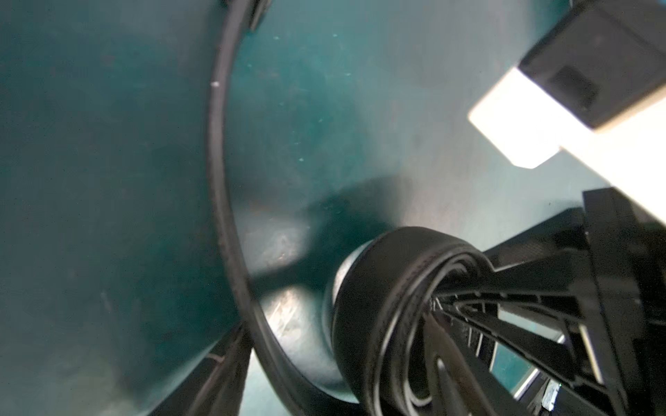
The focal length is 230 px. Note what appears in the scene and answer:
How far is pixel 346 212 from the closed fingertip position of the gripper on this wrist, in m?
0.05

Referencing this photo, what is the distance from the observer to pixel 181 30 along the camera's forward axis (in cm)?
7.8

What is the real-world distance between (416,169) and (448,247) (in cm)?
5.9

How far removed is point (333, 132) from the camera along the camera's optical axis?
112mm

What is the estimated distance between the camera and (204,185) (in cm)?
8.7

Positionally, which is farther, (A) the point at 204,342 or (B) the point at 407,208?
(B) the point at 407,208

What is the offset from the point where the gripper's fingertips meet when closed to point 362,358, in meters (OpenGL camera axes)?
(0.012, -0.004, 0.008)

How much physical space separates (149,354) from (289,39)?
0.413 ft

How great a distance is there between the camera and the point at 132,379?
3.23 inches

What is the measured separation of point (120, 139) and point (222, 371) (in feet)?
0.24

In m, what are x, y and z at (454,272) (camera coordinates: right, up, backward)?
(0.059, -0.031, -0.111)

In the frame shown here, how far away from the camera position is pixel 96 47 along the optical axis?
0.07 metres

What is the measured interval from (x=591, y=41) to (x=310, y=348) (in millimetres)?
150

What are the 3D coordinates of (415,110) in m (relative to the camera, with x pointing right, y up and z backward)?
(0.050, 0.052, -0.138)

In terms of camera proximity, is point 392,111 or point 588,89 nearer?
point 588,89

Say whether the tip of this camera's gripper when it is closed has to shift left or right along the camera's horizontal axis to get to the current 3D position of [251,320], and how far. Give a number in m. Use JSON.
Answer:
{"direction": "left", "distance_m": 0.028}

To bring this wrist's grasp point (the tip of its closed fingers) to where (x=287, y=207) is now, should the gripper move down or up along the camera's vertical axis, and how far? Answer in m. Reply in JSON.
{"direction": "up", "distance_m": 0.049}

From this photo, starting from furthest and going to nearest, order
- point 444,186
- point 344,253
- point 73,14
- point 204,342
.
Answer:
point 444,186 > point 344,253 > point 204,342 > point 73,14

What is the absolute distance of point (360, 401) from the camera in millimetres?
90

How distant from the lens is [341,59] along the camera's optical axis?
0.11m

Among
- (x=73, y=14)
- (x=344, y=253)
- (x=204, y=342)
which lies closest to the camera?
(x=73, y=14)

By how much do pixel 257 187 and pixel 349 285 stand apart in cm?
5.6

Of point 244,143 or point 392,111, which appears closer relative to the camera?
point 244,143

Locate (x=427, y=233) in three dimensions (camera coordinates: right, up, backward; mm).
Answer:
(44, -13, -107)

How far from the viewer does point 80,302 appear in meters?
0.07

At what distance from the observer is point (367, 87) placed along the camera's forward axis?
11.9 centimetres
